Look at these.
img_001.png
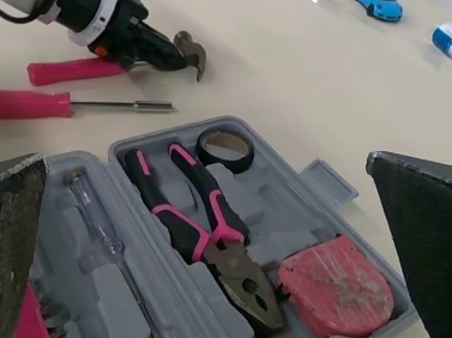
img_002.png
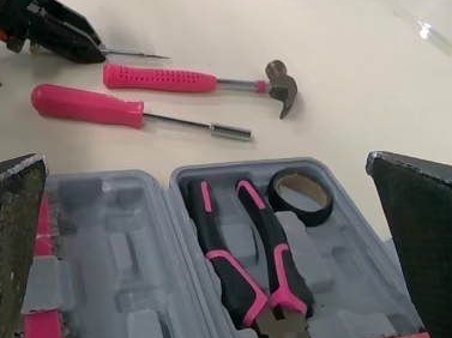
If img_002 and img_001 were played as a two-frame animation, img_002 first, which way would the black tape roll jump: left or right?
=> left
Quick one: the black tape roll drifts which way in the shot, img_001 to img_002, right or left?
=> right
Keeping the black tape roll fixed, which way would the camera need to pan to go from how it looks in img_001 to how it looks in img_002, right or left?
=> left
